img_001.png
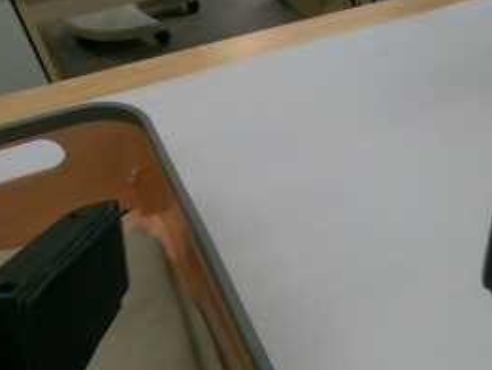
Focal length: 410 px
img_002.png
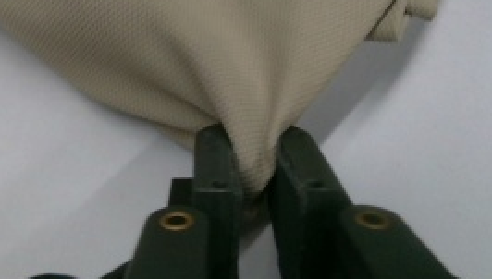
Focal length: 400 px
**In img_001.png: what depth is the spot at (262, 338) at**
It's about 23.0 centimetres away.

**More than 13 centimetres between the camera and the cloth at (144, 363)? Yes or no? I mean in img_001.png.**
Yes.

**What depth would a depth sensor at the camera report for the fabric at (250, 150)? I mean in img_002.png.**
8.6 centimetres, roughly.

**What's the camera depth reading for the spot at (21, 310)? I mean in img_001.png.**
Its depth is about 5.9 centimetres.

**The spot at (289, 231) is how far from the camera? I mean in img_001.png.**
Its depth is about 28.3 centimetres.

